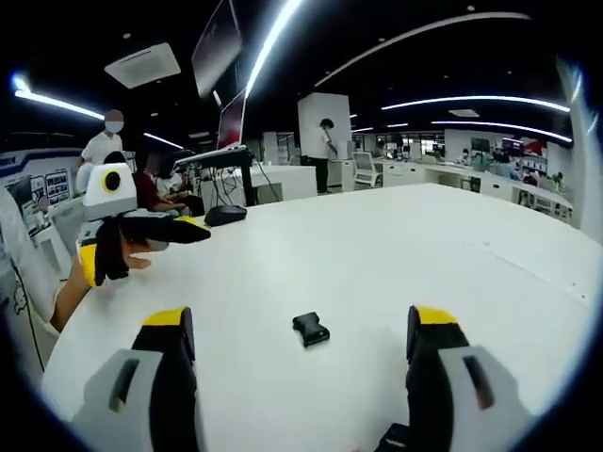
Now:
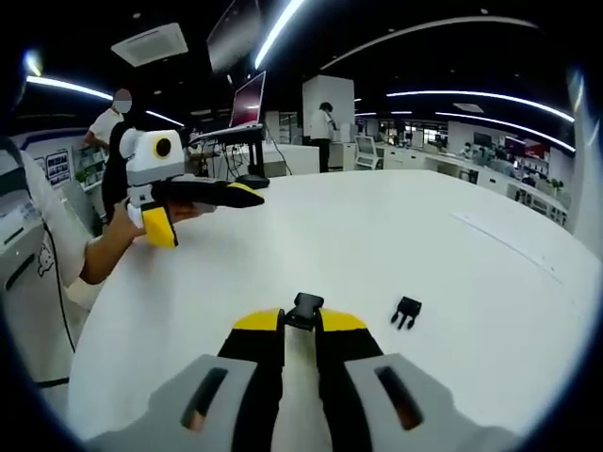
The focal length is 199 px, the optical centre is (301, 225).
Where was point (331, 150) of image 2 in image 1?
[329, 168]
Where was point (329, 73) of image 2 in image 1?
[323, 90]
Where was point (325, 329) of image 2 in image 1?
on the gripper
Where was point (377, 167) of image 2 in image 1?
[376, 183]
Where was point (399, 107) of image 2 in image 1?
[395, 120]
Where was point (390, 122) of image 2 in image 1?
[387, 136]
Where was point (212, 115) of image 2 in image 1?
[210, 137]
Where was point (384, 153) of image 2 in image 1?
[383, 168]
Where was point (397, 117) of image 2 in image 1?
[393, 130]
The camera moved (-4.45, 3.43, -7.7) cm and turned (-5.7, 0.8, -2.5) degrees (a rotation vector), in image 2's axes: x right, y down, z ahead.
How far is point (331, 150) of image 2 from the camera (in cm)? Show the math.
In image 1: (329, 168)
Lens distortion: small
With the camera's turn undone = (329, 168) rotated by (5.7, -0.8, 2.5) degrees = (330, 147)
Disparity in y = 147 - 150 = -3 px, too small to triangulate
Estimated depth ≈ 442.3 cm
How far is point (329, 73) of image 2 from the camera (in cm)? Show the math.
In image 1: (323, 90)
Lens distortion: too large to triangulate
Estimated depth ≈ 389.4 cm
